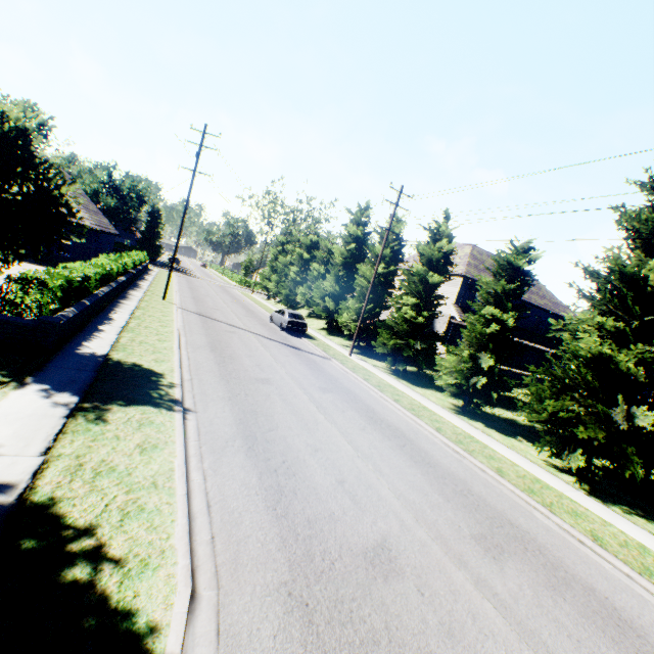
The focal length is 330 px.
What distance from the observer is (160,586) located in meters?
3.80

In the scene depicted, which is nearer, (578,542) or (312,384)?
(578,542)

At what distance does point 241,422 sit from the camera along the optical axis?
339 inches

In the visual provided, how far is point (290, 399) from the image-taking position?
1138 cm

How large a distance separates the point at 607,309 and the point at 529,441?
667cm

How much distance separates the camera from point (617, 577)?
6.78m

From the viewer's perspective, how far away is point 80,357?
9.42 metres

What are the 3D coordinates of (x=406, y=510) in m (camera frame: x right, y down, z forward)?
(1.67, 3.86, 6.88)

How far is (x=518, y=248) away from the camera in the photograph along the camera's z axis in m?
15.7

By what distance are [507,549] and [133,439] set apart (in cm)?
776

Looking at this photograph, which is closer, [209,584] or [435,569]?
[209,584]

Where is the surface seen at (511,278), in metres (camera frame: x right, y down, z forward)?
(8.95, -2.36, 15.88)

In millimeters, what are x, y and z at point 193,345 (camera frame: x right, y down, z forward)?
(-5853, 830, 14352)

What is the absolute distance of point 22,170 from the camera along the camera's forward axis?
9.23 m

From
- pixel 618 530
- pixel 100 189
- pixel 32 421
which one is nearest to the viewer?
pixel 32 421

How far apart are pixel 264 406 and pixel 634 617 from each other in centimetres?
894

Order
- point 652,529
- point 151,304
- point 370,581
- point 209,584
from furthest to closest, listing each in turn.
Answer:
point 151,304 → point 652,529 → point 370,581 → point 209,584

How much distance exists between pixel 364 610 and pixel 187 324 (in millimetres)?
16527

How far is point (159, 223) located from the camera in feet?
196

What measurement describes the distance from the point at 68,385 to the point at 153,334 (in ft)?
21.0

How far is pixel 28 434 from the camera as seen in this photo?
564 cm

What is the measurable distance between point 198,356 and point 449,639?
37.7 feet
